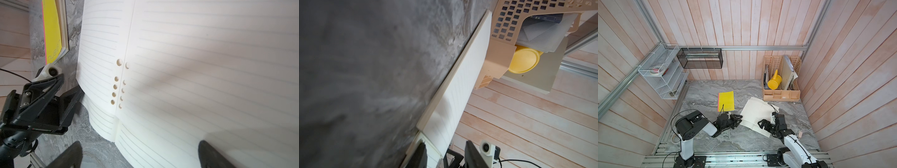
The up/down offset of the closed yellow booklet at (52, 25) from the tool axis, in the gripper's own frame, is 64 mm up.
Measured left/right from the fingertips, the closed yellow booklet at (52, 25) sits 255 mm to the left.
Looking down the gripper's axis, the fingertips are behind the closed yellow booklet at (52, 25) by 304 mm.
